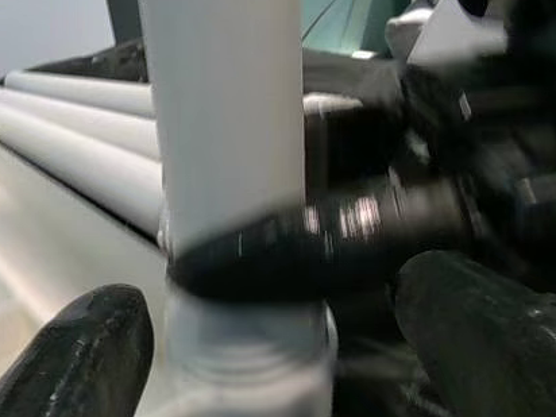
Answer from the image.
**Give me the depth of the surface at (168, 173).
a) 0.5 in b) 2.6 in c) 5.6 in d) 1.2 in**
c) 5.6 in

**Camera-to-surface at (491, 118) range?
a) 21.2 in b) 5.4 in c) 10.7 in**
b) 5.4 in

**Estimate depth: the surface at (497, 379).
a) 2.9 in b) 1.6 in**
a) 2.9 in

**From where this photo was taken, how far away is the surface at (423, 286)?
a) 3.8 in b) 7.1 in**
a) 3.8 in

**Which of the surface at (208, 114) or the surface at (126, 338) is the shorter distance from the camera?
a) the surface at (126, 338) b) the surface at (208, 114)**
a) the surface at (126, 338)

